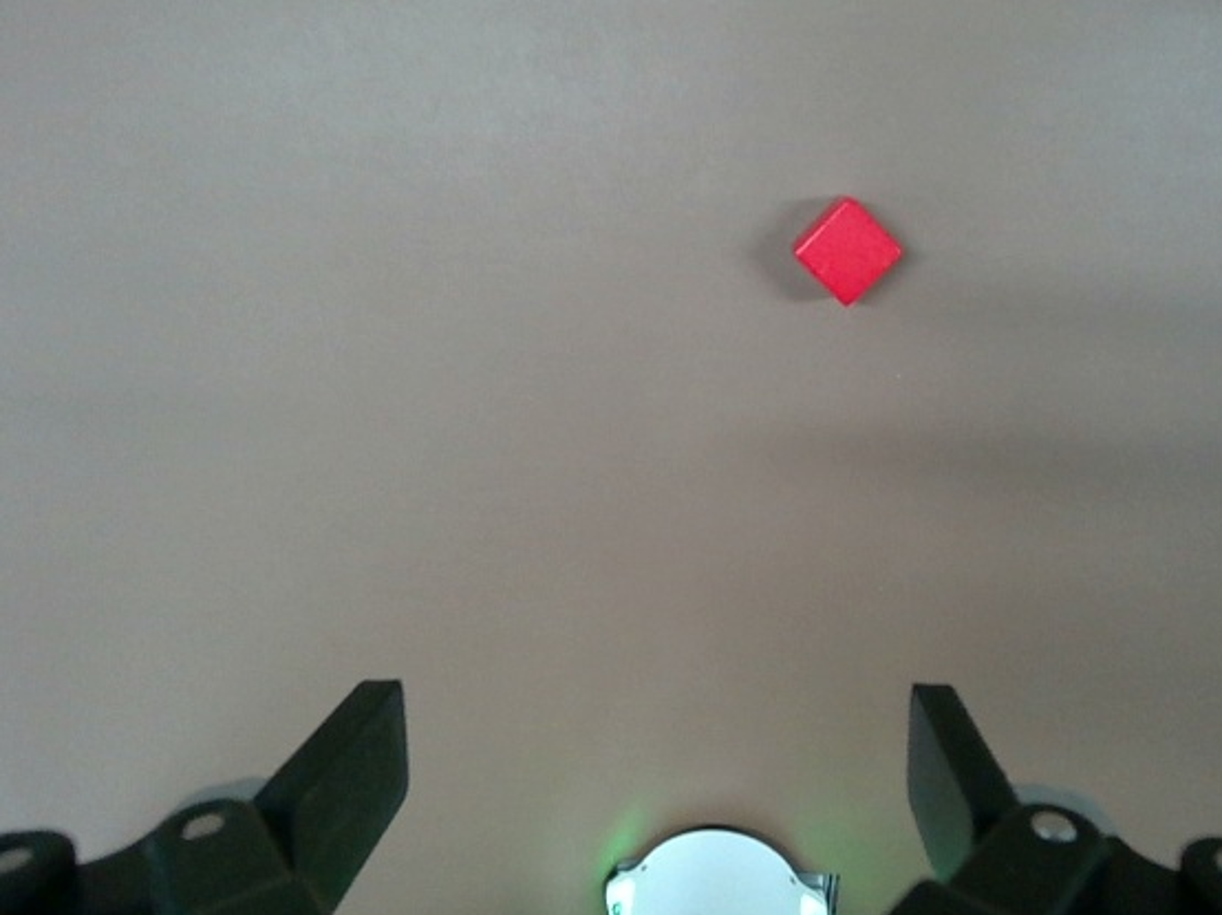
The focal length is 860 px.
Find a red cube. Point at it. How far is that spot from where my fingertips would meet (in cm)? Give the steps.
Where the fingertips would meet: at (658, 738), depth ≈ 16.4 cm
Red cube: at (850, 252), depth ≈ 53.2 cm
Forward = object depth - fingertip depth = 53.2 - 16.4 = 36.8 cm
Right of the fingertips ≈ 9.6 cm
Down from the fingertips ≈ -16.3 cm
Straight-line distance = sqrt(forward^2 + right^2 + down^2) = sqrt(36.8^2 + 9.6^2 + (-16.3)^2) = 41.4 cm
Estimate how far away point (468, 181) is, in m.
0.58
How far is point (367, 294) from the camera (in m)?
0.61
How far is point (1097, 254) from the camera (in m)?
0.57
